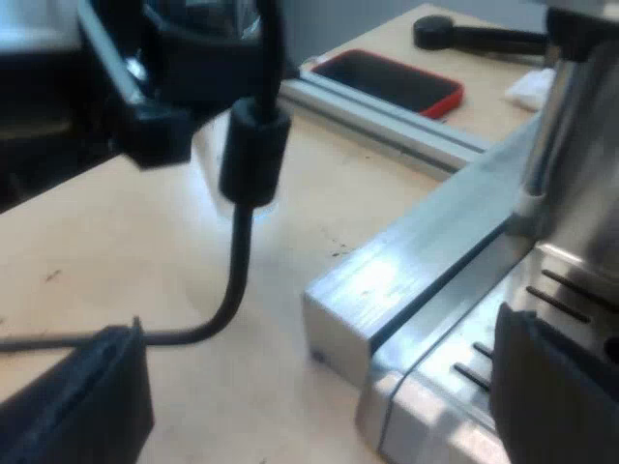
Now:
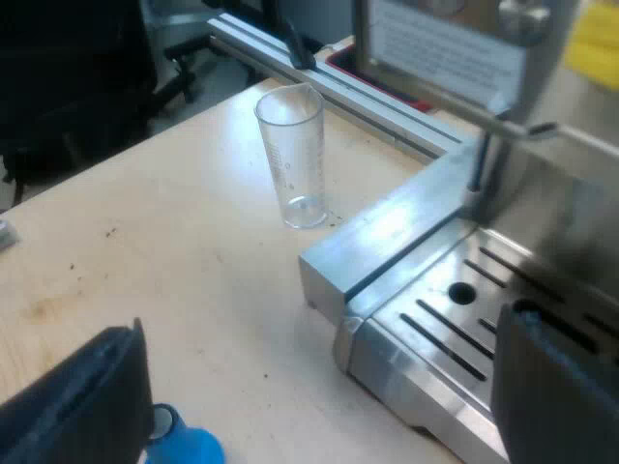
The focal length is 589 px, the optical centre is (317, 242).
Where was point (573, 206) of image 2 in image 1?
out of view
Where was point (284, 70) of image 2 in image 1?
hidden
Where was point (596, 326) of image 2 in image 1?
out of view
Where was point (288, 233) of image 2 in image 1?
[280, 267]
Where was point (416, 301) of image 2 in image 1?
[472, 345]
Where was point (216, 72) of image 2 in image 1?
hidden
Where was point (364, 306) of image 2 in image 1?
[399, 357]
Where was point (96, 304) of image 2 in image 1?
[29, 371]
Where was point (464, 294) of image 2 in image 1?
hidden
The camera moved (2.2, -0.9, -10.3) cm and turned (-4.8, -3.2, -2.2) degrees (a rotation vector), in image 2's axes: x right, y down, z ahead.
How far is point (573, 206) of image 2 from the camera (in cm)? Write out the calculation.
Same point in image 1: out of view, so can't triangulate
Depth ≈ 34.8 cm
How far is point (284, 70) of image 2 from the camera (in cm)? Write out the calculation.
Same point in image 1: hidden, so can't triangulate
Depth ≈ 65.0 cm
